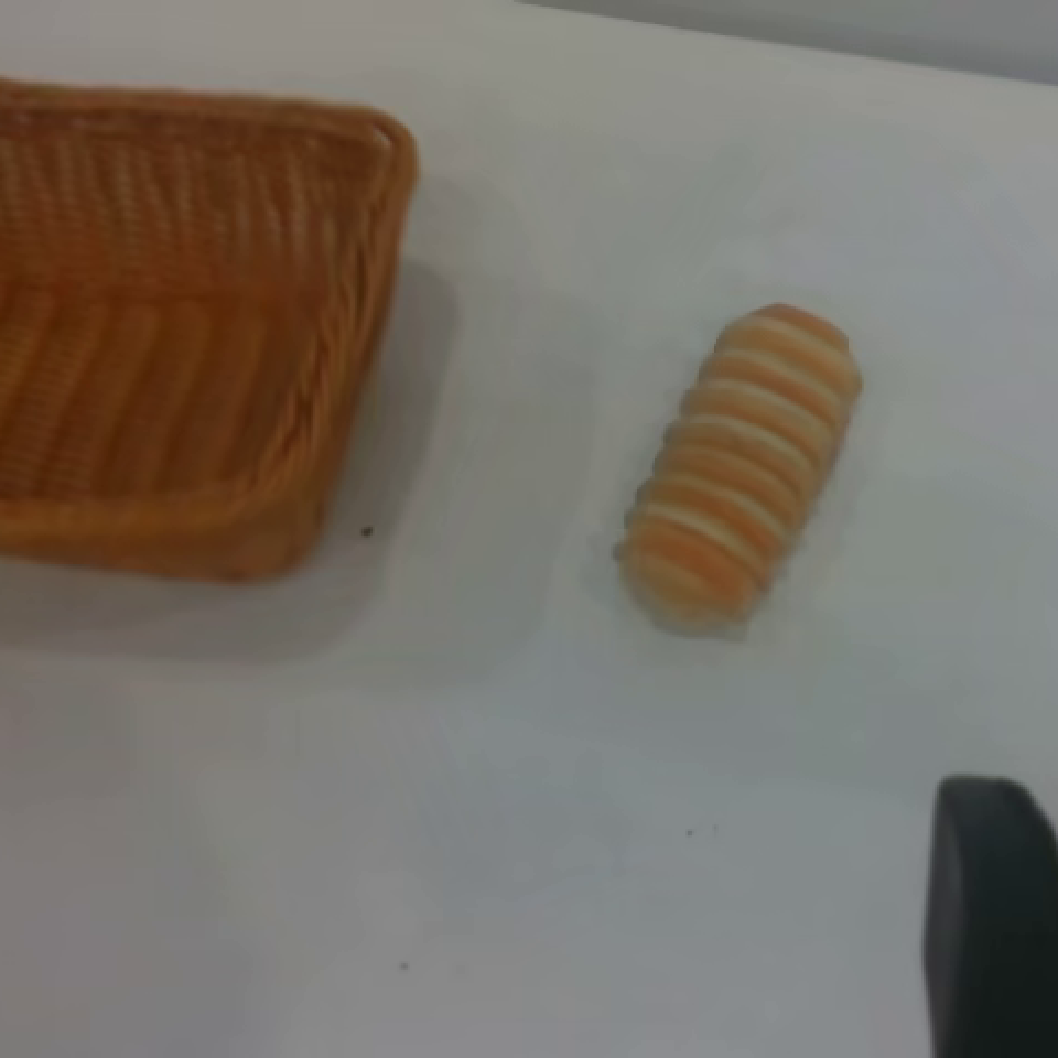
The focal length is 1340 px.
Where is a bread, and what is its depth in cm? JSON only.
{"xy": [743, 463], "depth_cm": 49.7}
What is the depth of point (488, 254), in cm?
61.5
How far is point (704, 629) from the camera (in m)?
0.510
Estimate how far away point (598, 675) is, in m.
0.501
